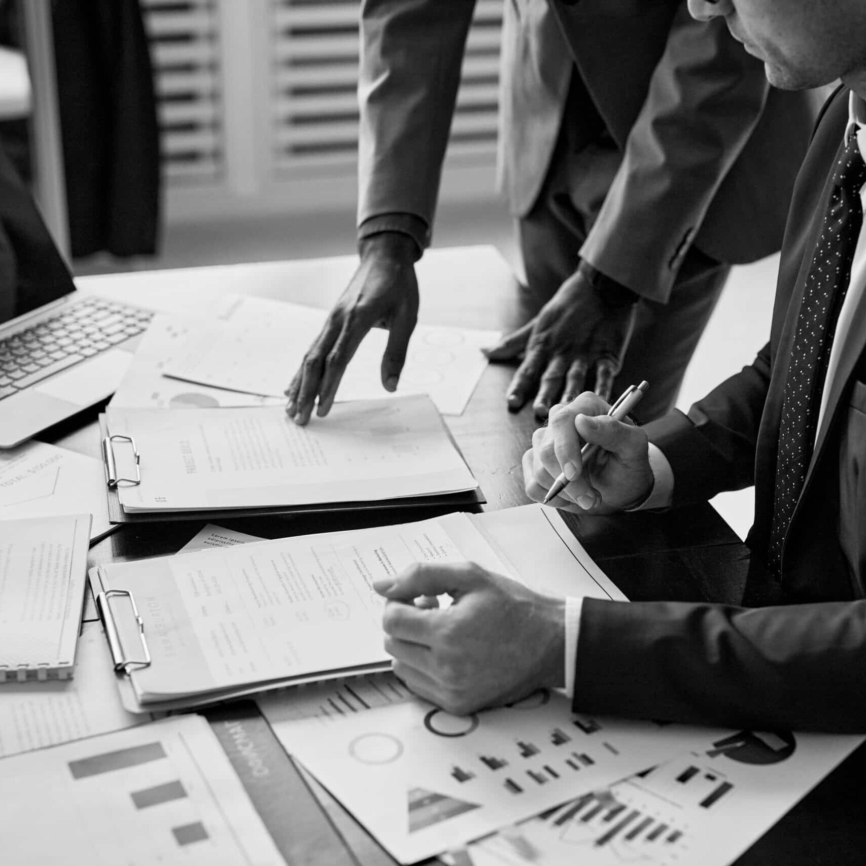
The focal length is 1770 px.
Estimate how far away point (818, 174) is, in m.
1.479
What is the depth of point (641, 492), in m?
1.427
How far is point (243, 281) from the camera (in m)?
1.882
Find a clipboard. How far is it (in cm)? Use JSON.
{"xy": [213, 514], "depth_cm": 139.9}
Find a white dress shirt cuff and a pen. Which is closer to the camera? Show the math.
White dress shirt cuff: pixel (572, 641), depth ≈ 120.8 cm
Pen: pixel (591, 447), depth ≈ 142.4 cm
Comparison: 120.8 < 142.4
Closer to the camera: white dress shirt cuff
